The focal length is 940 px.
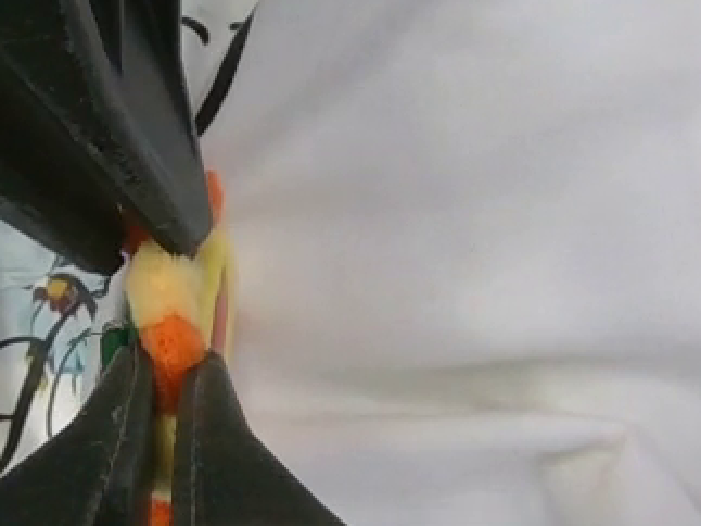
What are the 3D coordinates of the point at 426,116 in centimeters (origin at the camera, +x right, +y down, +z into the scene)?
(1.7, -3.5, 23.0)

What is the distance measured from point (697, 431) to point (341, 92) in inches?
4.38

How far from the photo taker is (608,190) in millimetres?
222

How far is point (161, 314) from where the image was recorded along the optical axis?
137 mm

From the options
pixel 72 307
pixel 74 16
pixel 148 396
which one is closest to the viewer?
pixel 74 16

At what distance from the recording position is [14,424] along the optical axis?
251mm

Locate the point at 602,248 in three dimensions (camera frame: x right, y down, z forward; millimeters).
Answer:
(55, -3, 221)

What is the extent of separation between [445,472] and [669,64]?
0.105 meters

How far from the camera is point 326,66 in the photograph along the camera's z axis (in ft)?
0.771

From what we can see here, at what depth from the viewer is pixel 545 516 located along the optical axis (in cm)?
22.5

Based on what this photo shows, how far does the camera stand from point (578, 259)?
22.2cm

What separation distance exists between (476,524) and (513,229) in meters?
0.070

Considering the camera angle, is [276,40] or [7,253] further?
[7,253]

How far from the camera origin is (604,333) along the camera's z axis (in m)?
0.220

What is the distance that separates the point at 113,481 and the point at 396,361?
145 mm

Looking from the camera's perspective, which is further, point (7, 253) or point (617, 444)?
point (7, 253)

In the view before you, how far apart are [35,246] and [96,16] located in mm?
159

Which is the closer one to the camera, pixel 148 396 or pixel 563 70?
pixel 148 396

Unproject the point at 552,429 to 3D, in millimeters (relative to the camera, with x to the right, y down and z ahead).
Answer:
(44, 37, 222)

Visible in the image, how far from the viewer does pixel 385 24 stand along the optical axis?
0.232 meters

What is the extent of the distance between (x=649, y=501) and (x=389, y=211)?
0.087m

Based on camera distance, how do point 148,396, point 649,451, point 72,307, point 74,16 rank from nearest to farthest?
point 74,16, point 148,396, point 649,451, point 72,307

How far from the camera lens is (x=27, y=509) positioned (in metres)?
0.081
